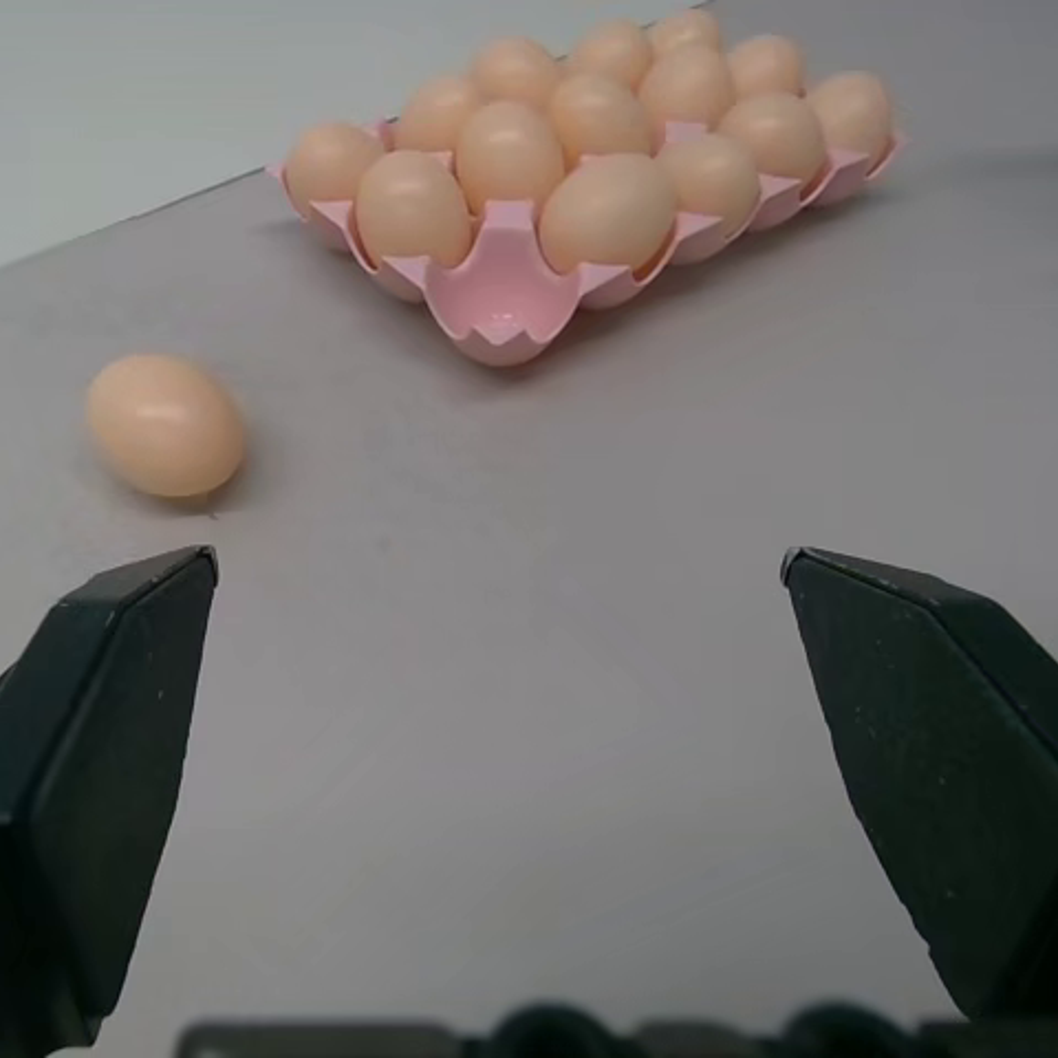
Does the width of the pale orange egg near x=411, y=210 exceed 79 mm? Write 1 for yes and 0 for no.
0

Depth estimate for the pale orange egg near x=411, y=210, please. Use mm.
285 mm

